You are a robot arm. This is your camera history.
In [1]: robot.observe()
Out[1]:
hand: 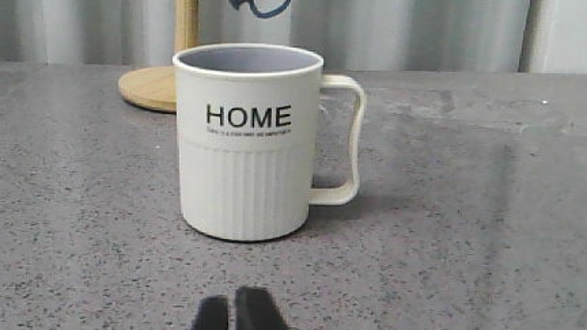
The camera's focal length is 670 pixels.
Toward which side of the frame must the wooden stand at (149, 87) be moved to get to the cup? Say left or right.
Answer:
Right
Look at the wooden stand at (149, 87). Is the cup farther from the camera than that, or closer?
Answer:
Closer
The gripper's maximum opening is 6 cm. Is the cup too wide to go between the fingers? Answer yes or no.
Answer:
Yes
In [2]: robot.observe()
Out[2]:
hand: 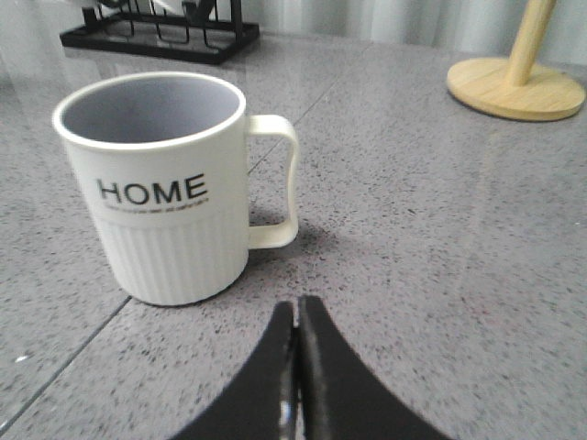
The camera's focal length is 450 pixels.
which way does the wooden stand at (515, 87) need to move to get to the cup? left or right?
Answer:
Left
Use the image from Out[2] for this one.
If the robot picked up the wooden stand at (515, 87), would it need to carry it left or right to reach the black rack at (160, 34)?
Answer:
Left
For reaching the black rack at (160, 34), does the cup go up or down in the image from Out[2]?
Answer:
Up
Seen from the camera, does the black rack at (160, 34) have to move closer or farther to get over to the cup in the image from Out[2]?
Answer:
Closer
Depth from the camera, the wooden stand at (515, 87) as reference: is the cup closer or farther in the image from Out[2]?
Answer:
Closer
